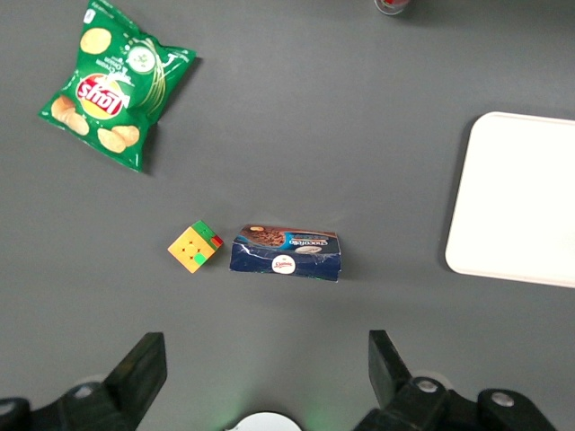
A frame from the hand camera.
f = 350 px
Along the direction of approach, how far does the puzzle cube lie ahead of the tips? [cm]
Roughly 36.8 cm
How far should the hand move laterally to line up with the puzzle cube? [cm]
Left 13.1 cm
